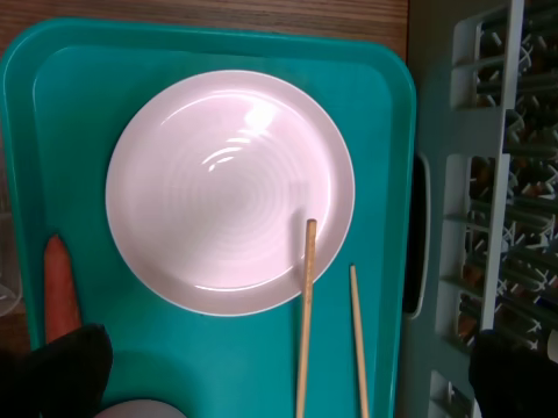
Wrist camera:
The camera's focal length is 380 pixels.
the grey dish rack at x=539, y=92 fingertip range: 38.6 cm
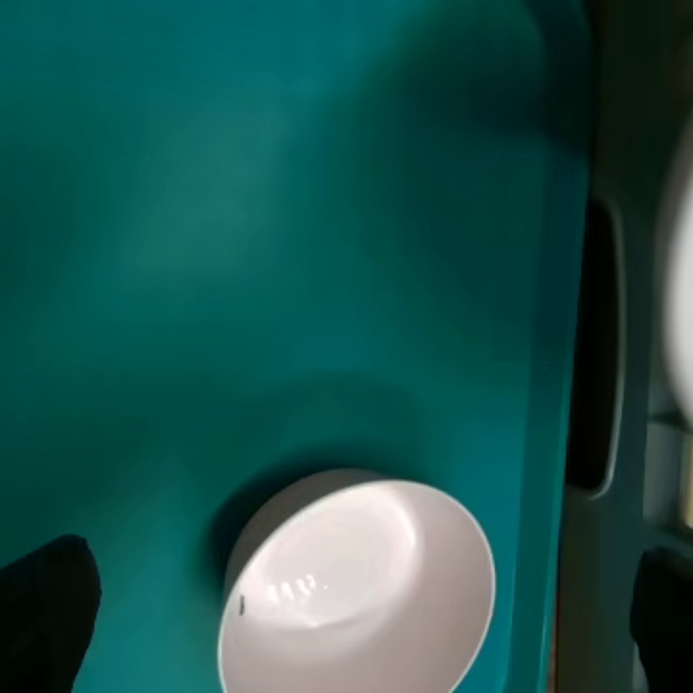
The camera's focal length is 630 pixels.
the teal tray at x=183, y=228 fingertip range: 18.0 cm
